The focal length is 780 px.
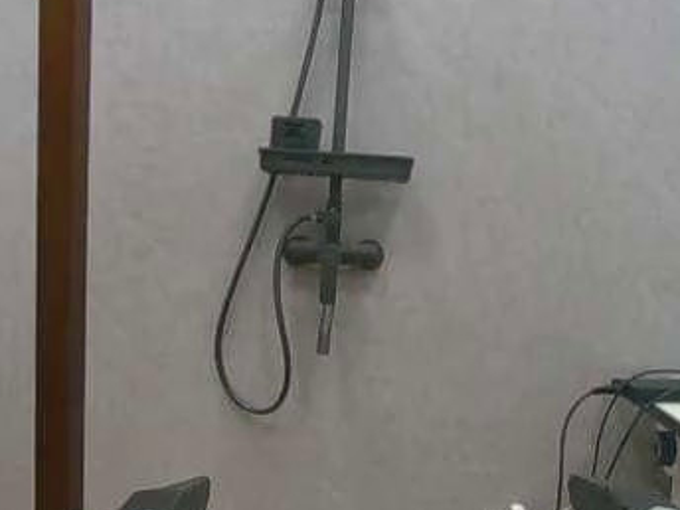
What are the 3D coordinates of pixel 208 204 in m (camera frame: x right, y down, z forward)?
(-0.260, -0.097, 1.558)

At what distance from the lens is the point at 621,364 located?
60.52 inches

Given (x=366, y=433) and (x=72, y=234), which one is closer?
(x=72, y=234)

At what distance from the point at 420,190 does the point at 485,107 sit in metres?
0.202

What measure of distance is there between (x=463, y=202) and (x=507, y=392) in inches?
15.36

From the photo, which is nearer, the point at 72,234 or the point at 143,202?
the point at 72,234

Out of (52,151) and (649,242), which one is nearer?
(52,151)

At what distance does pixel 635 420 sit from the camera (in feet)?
4.815

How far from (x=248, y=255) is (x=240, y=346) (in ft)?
0.605

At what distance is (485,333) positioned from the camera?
5.075 ft

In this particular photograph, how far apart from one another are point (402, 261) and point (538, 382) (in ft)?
1.202

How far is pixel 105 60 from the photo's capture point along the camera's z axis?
155.5 centimetres

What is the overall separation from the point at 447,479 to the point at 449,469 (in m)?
0.021

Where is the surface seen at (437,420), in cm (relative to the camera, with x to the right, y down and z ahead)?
(19.8, 33.6, 155.8)

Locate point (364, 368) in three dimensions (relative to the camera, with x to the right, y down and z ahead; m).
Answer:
(0.049, 0.231, 1.559)

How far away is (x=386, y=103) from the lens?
5.043ft

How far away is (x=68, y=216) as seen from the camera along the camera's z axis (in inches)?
30.59

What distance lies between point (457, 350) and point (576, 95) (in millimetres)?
546

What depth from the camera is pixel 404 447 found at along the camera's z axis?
156.3cm

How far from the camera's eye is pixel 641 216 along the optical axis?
5.004 feet

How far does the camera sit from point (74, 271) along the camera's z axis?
761 mm
